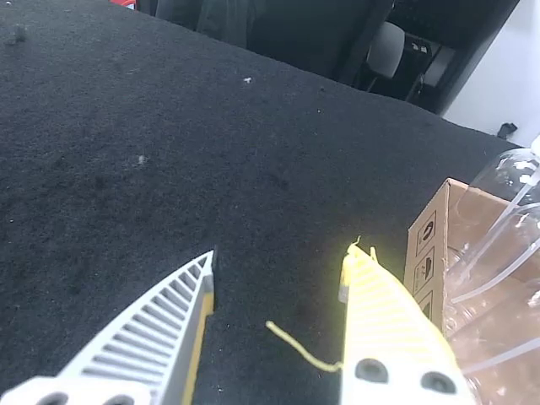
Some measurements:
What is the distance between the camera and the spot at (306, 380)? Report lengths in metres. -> About 0.205 meters
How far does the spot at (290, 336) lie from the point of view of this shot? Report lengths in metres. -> About 0.221 meters
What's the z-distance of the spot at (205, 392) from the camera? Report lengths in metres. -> About 0.192 meters
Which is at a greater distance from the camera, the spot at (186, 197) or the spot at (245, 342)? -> The spot at (186, 197)
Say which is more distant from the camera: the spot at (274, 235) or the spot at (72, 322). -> The spot at (274, 235)
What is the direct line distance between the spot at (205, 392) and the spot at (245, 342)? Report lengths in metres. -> About 0.033 meters
